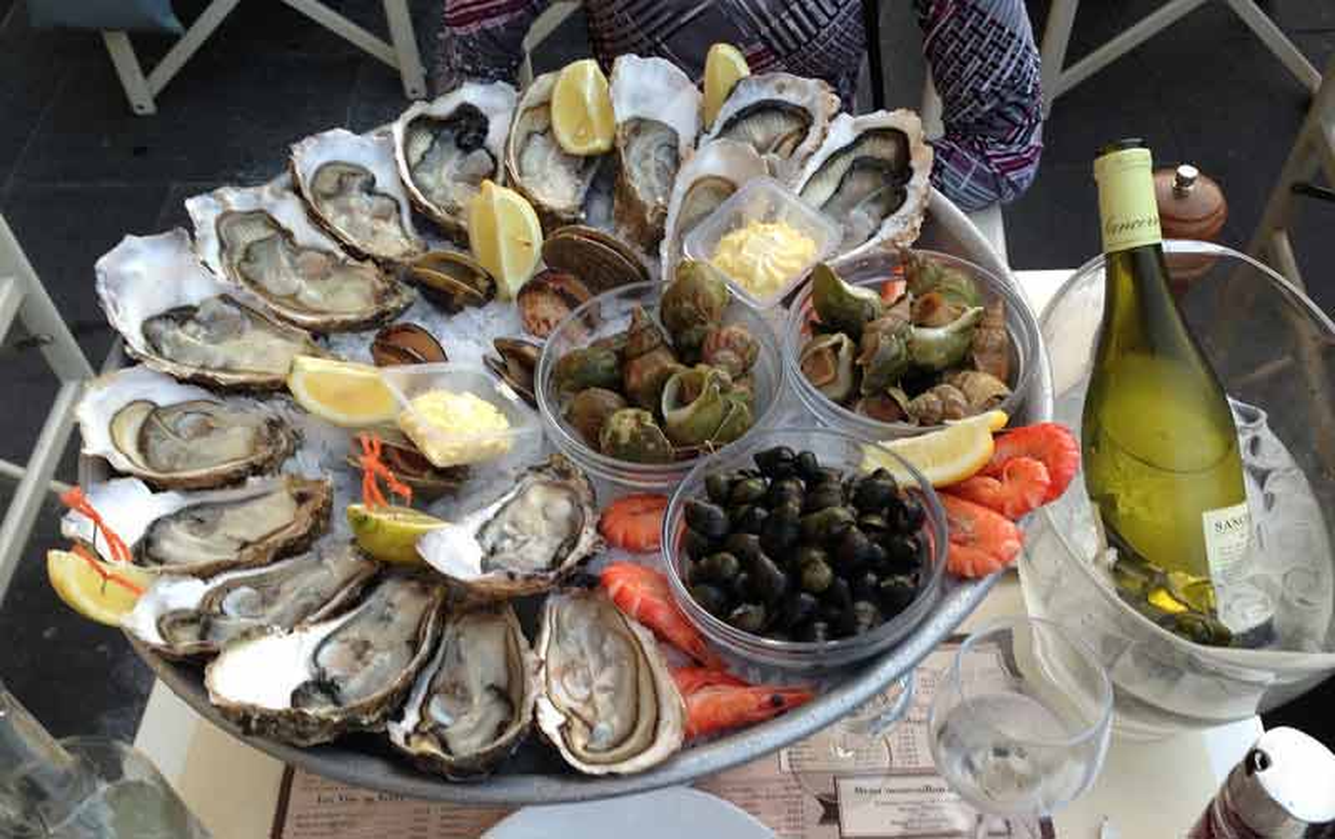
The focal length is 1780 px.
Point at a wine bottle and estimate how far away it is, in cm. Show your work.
Position in the image: (1157, 426)
Edge pixels: (1117, 145), (1192, 636)
Apparent span = sqrt((1192 - 1117)**2 + (636 - 145)**2) = 497 px
Physical span ~ 23.9 cm
Distance from the camera = focal length * physical span / apparent span = 1780 * 23.9 / 497 = 85.6 cm
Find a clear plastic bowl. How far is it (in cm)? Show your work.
Position in the image: (806, 649)
Edge pixels: (666, 516), (940, 592)
Apparent span = sqrt((940 - 666)**2 + (592 - 516)**2) = 284 px
Physical span ~ 11.9 cm
Distance from the camera = focal length * physical span / apparent span = 1780 * 11.9 / 284 = 74.6 cm
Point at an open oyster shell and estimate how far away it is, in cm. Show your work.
Position in the image: (207, 522)
Edge pixels: (60, 529), (327, 519)
Apparent span = sqrt((327 - 60)**2 + (529 - 519)**2) = 267 px
Physical span ~ 12.1 cm
Distance from the camera = focal length * physical span / apparent span = 1780 * 12.1 / 267 = 80.7 cm
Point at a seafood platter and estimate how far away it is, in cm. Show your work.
Position in the image: (558, 436)
Edge pixels: (65, 519), (1042, 352)
Apparent span = sqrt((1042 - 65)**2 + (519 - 352)**2) = 991 px
Physical span ~ 45.3 cm
Distance from the camera = focal length * physical span / apparent span = 1780 * 45.3 / 991 = 81.4 cm
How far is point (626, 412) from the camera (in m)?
0.793
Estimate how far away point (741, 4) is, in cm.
107.5
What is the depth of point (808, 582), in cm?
73.4
